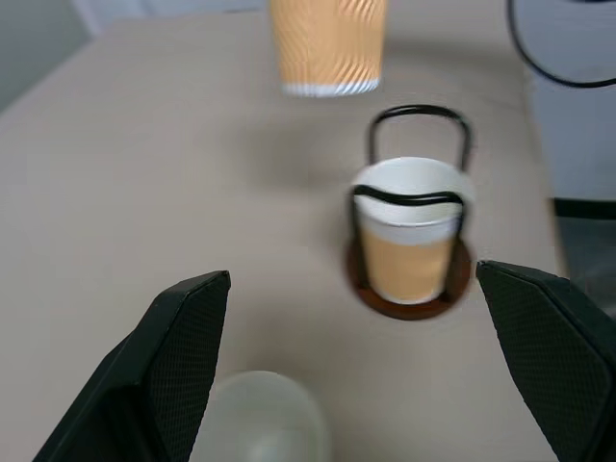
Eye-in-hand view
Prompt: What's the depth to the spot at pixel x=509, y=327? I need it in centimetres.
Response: Roughly 9 centimetres.

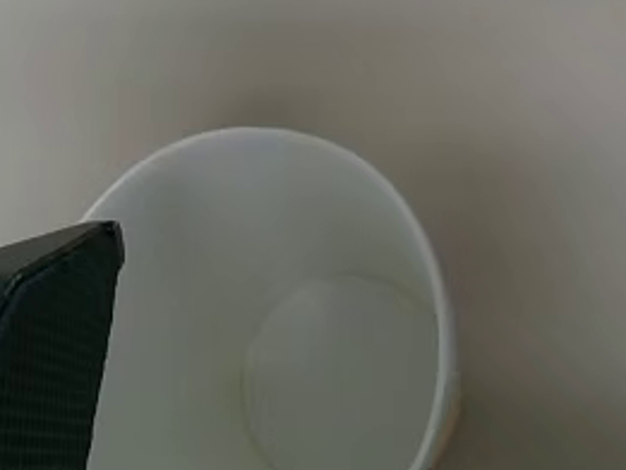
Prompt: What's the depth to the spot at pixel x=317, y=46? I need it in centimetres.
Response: Roughly 26 centimetres.

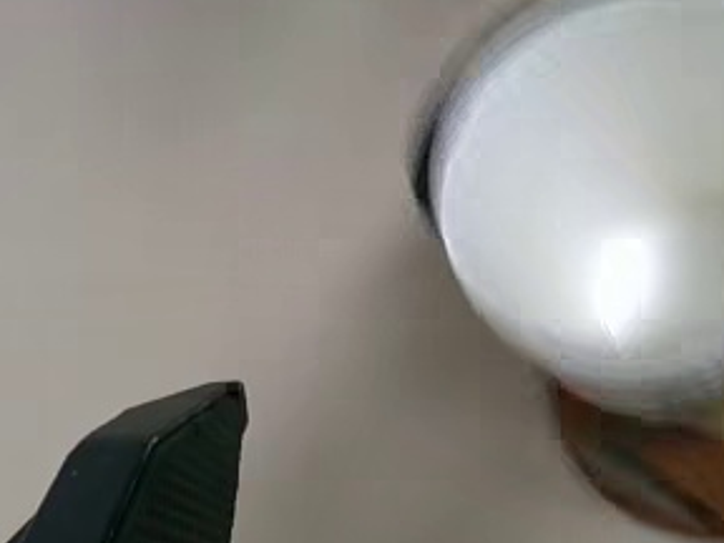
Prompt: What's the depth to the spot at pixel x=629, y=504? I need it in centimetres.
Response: Roughly 26 centimetres.

